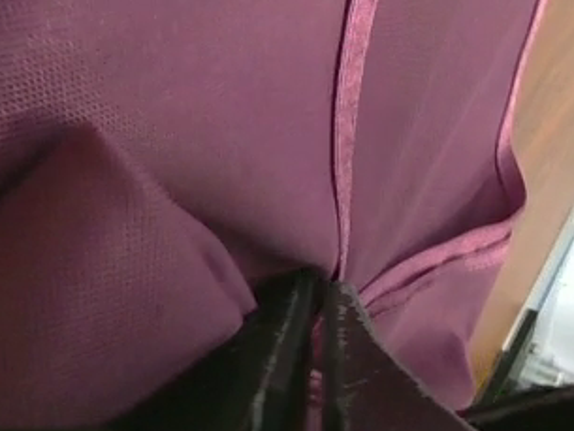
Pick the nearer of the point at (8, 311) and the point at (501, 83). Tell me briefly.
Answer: The point at (8, 311) is nearer the lens.
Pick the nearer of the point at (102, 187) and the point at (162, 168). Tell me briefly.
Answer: The point at (102, 187) is nearer the lens.
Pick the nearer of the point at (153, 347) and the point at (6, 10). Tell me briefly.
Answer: The point at (6, 10) is nearer the lens.
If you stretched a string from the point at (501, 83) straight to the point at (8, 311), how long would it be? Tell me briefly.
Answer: About 21.0 cm, straight-line.
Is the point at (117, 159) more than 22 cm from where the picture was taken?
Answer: Nope
